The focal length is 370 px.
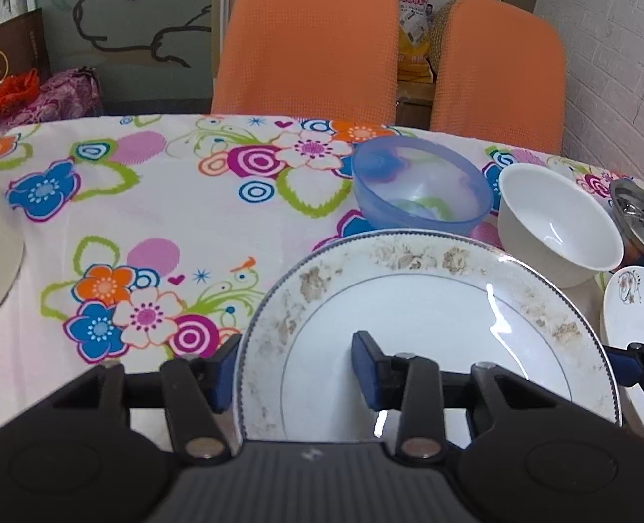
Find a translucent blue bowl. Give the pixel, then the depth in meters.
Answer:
[422,189], 0.287 meters

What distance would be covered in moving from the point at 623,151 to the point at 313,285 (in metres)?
0.94

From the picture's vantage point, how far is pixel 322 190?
276 millimetres

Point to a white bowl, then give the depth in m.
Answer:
(556, 224), 0.272 m

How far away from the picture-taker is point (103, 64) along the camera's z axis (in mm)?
1061

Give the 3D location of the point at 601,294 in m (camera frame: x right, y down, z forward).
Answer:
(0.230, 0.029, 0.239)

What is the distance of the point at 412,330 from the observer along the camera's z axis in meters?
0.17

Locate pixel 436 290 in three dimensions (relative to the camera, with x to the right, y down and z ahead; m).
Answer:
(0.059, 0.015, 0.182)

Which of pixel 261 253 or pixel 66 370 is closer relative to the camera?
pixel 66 370

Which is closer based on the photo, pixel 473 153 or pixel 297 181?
pixel 297 181

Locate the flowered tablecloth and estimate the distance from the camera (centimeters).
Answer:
(155, 219), 23.7 centimeters

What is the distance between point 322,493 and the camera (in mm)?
51

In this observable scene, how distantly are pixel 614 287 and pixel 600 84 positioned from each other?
87.5cm

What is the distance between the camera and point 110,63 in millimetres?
1066

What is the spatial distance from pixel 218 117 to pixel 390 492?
359 mm

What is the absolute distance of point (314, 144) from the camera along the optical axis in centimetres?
32.0

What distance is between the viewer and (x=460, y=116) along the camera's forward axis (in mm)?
730

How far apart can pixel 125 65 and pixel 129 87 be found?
94mm

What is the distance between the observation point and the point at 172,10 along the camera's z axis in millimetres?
968

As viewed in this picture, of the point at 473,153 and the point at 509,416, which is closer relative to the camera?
the point at 509,416
